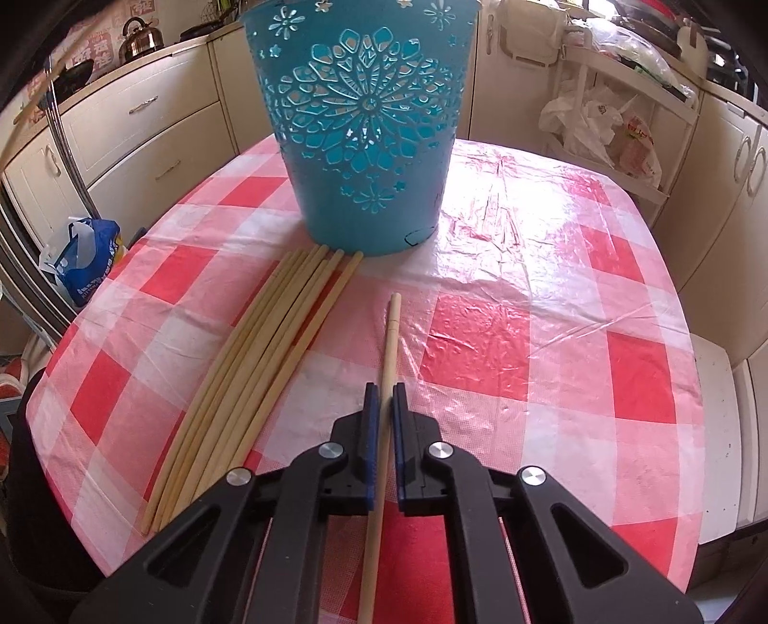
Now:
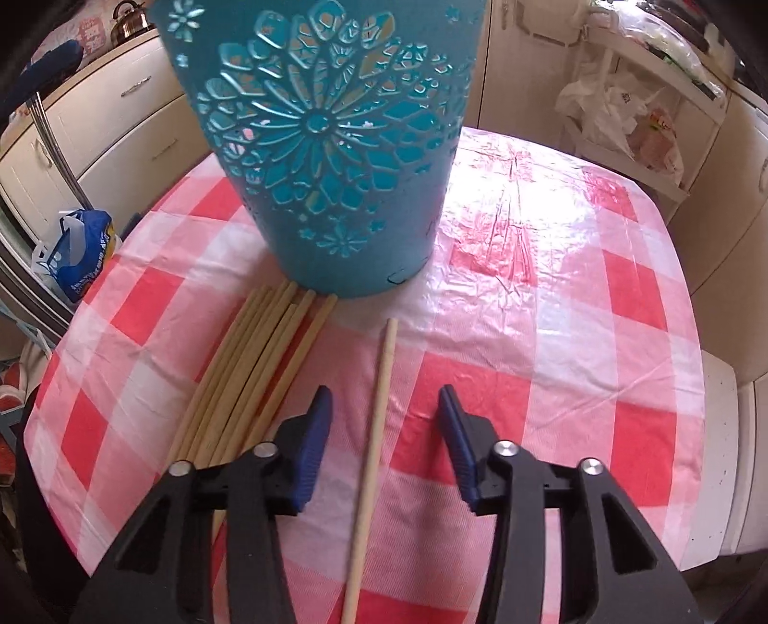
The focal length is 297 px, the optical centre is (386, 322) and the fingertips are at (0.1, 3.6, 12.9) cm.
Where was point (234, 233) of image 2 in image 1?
[264, 216]
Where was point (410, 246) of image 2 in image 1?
[423, 209]
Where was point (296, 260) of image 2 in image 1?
[331, 221]
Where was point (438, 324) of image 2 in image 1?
[448, 272]
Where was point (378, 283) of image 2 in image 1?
[397, 241]
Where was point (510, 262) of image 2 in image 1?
[501, 232]
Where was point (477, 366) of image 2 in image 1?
[483, 301]
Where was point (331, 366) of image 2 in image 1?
[359, 305]
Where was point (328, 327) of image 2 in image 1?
[355, 277]
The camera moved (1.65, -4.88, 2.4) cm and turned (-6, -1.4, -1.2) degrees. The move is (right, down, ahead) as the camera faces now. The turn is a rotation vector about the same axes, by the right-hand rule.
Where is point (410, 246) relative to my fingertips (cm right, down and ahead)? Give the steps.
Same point in image 1: (423, 209)
Lens distortion: too large to triangulate
Depth ≈ 13.7 cm
Right of the camera = (x - centre x) × depth / focal length = (410 - 386) × 13.7 / 297 = 1.1 cm
Down from the camera = (y - centre y) × depth / focal length = (246 - 322) × 13.7 / 297 = -3.5 cm
From the fingertips = (right, down, depth) - fingertips = (1.1, -3.5, 13.7) - (0.1, 3.6, 12.9) = (1.0, -7.1, 0.8) cm
Between the fingers? no
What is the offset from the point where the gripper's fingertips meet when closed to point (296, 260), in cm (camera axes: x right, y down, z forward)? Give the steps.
Same point in image 1: (331, 221)
Lens distortion: small
Without the rotation = (331, 221) rotated by (6, 1.4, 1.2) degrees = (339, 184)
Shift in y = 184 - 260 = -76 px
Pixels from centre = 184 - 322 = -138 px
Depth = (focal length × move down - pixels from centre × move ahead) / shift = (297 × (-4.88) - (-138) × 2.4) / (-76) = (-1449.36 - (-331.2)) / (-76) = -1118.16 / (-76) = 14.7 cm
Right of the camera ≈ -4.7 cm
Down from the camera ≈ -3.2 cm
From the fingertips = (right, down, depth) - fingertips = (-4.7, -3.2, 14.7) - (0.1, 3.6, 12.9) = (-4.8, -6.8, 1.8) cm
Between the fingers? no
